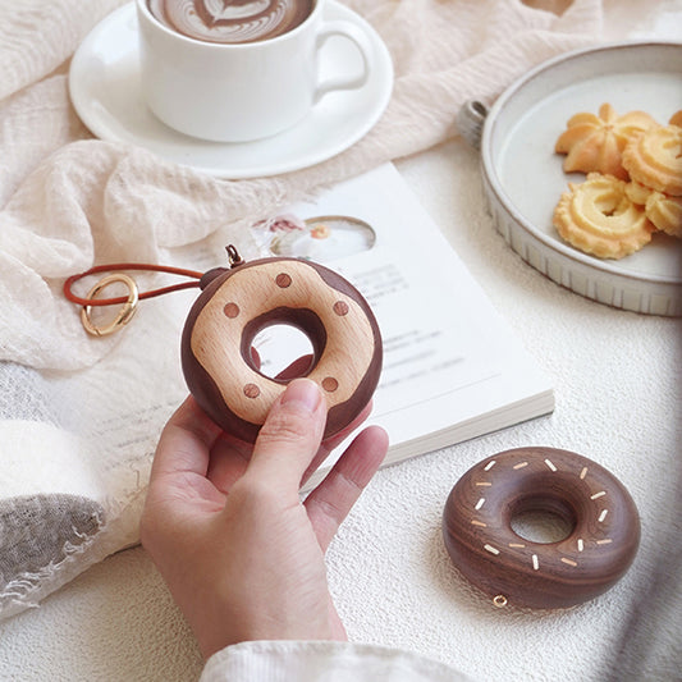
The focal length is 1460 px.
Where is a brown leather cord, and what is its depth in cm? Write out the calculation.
Location: (131, 266)
Endpoints: (64, 289), (202, 274)
Size in pixels = √((202 - 64)² + (289 - 274)²) = 139 px
True size ≈ 6.1 cm
Distance = focal length · true size / size in pixels = 1460 · 6.1 / 139 = 64.1 cm
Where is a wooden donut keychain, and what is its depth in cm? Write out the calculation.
Location: (246, 319)
Endpoints: (64, 293), (381, 360)
Size in pixels = √((381 - 64)² + (360 - 293)²) = 324 px
True size ≈ 12.1 cm
Distance = focal length · true size / size in pixels = 1460 · 12.1 / 324 = 54.5 cm
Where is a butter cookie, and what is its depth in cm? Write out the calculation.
Location: (600, 140)
Endpoints: (563, 161), (651, 118)
Size in pixels = √((651 - 563)² + (161 - 118)²) = 98 px
True size ≈ 4.7 cm
Distance = focal length · true size / size in pixels = 1460 · 4.7 / 98 = 70.0 cm
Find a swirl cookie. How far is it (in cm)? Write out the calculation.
Location: (602, 218)
Endpoints: (561, 198), (649, 241)
Size in pixels = √((649 - 561)² + (241 - 198)²) = 98 px
True size ≈ 4.5 cm
Distance = focal length · true size / size in pixels = 1460 · 4.5 / 98 = 67.0 cm
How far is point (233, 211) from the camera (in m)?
0.689
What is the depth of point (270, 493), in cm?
50.7
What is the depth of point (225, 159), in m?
0.709
